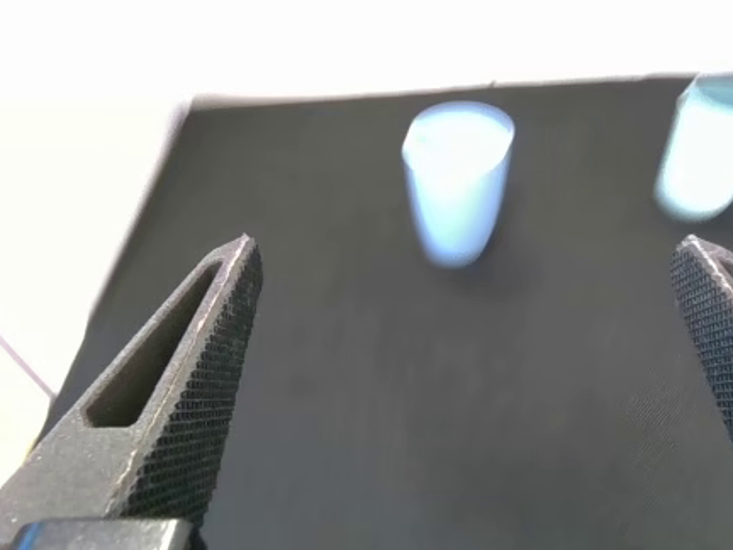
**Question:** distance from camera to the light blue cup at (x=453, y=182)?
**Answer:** 0.388 m

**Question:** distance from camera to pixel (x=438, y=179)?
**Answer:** 0.391 m

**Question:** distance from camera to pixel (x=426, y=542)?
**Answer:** 0.309 m

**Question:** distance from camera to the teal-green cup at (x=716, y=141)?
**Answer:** 0.408 m

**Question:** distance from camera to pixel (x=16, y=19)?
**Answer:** 0.453 m

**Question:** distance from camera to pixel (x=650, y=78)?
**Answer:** 0.661 m

